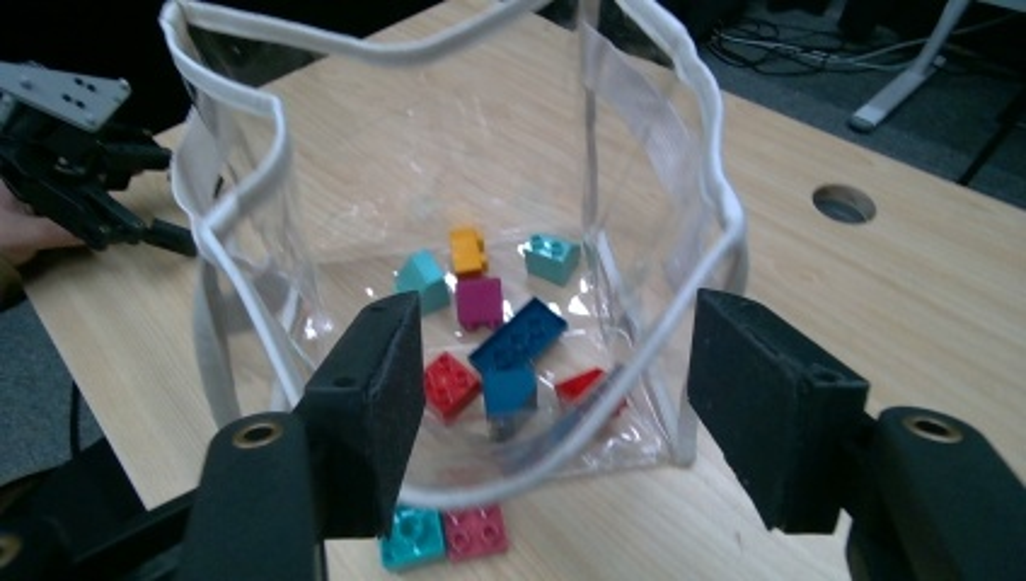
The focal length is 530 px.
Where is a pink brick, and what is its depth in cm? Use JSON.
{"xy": [477, 531], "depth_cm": 27.9}
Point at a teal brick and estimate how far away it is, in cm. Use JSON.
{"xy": [414, 536], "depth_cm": 27.0}
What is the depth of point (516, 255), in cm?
41.4
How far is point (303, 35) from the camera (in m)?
0.23
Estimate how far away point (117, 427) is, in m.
0.34
